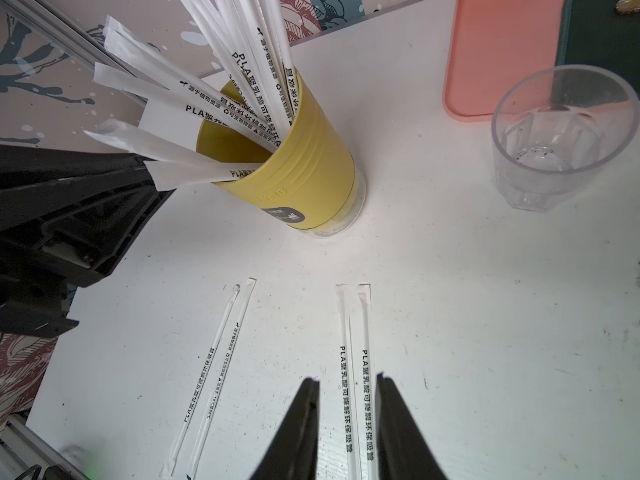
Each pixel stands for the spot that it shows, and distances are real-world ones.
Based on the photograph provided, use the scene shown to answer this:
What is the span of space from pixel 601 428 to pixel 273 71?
0.362 m

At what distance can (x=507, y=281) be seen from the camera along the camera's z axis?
237 mm

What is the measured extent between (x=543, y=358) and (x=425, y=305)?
0.101 m

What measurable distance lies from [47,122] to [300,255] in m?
0.675

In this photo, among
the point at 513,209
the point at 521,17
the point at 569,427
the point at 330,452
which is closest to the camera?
the point at 569,427

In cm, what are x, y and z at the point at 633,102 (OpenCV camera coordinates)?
(20.3, -8.3, 15.5)

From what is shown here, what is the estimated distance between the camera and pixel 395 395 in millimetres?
81

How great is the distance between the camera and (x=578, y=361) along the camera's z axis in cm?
19.9

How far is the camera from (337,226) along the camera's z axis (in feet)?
1.050

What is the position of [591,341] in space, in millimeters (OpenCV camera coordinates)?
(218, 77, 198)

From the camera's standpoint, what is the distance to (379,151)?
0.346 meters

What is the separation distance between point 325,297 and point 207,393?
0.207 meters

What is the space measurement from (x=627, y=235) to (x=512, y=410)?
168 millimetres

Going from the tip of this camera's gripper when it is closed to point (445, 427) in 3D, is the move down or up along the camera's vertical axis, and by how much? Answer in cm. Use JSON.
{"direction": "down", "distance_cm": 10.6}

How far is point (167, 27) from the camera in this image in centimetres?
59.1

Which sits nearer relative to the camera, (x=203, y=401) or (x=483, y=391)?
(x=483, y=391)

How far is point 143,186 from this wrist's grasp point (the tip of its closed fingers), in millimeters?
154

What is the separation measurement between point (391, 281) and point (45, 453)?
0.657m

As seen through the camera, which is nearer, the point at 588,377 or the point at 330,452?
the point at 588,377

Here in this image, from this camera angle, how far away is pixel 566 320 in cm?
20.9

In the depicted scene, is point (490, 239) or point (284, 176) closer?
point (284, 176)

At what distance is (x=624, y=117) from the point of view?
0.529 ft

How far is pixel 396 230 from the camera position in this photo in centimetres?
30.4

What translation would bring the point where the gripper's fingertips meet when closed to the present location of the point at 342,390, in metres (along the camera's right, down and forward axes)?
(0.015, 0.099, 0.191)

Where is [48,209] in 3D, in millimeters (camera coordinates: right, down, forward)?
(-133, -14, 145)

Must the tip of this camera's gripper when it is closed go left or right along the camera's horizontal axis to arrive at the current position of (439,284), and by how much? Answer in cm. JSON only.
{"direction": "right", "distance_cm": 11.3}

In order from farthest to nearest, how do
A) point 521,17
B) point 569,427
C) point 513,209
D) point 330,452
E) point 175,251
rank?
point 175,251, point 521,17, point 330,452, point 513,209, point 569,427
